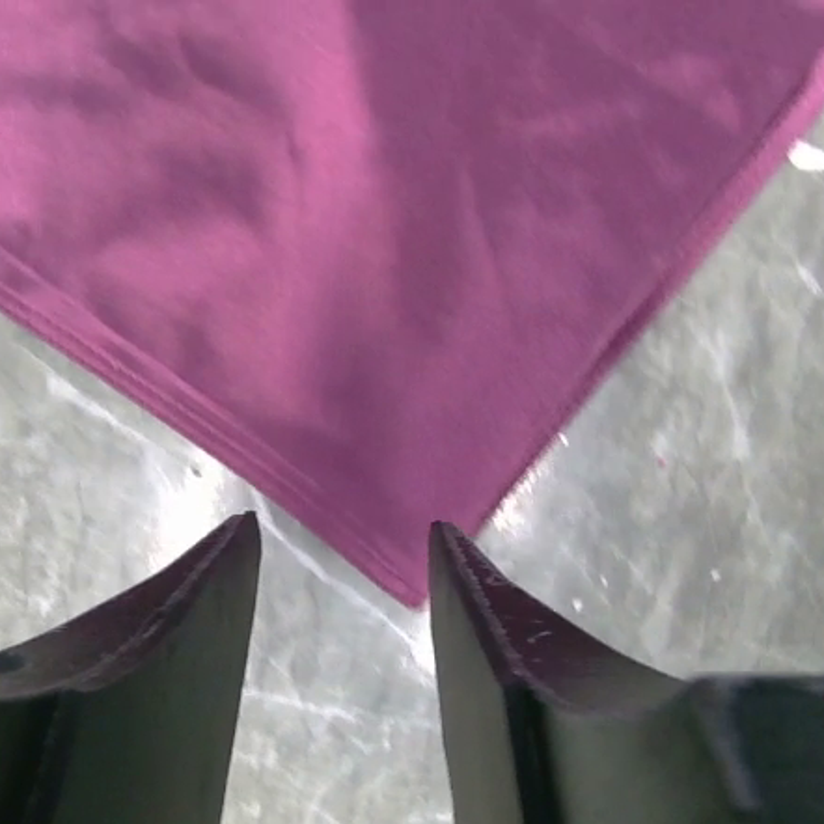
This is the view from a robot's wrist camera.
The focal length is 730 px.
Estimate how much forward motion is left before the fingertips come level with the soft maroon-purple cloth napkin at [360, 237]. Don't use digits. Ten centimetres
